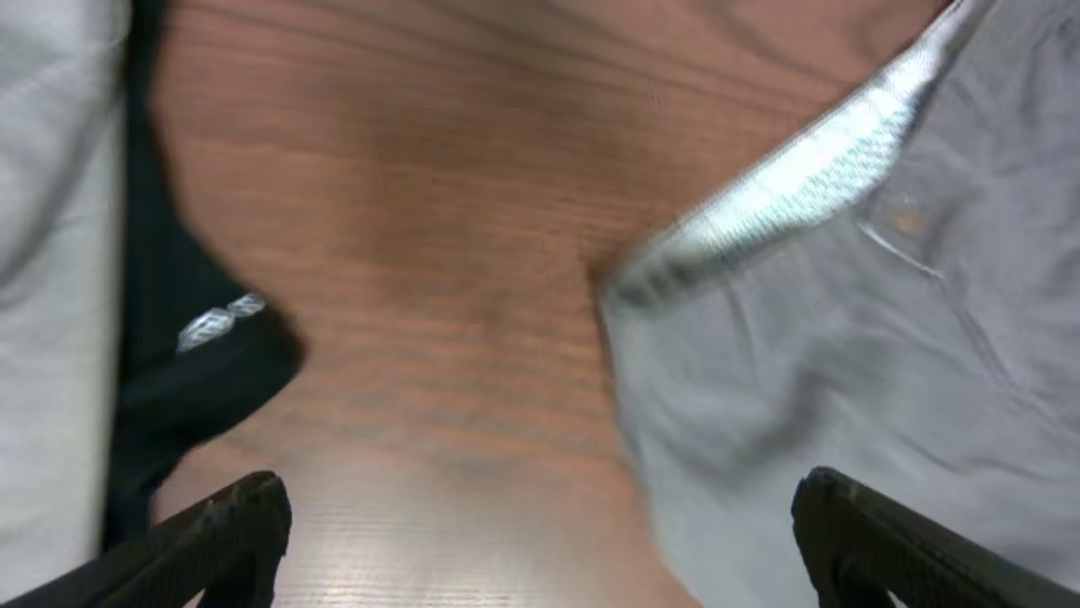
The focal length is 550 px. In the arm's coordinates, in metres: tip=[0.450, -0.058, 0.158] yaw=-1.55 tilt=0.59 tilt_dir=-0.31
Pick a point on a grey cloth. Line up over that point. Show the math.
Grey cloth: at (853, 343)
Spot straight below the gripper: (467, 409)
Gap right in the picture ~ 0.207 m
Gap up in the picture ~ 0.033 m
Picture right, in the arm's axes = (cos(yaw), sin(yaw)) = (cos(-1.55), sin(-1.55)) = (0.021, -1.000)
Picture up, in the arm's axes = (-sin(yaw), cos(yaw)) = (1.000, 0.021)
Move = gap right * picture right + gap up * picture up = 0.207 * (0.021, -1.000) + 0.033 * (1.000, 0.021) = (0.037, -0.206) m
Goal = tip + move = (0.450, -0.058) + (0.037, -0.206) = (0.487, -0.264) m
Distance to move = sqrt(0.037**2 + (-0.206)**2) = 0.209 m
Already lined up (within 0.02 m)? 0.209 >= 0.02, so no
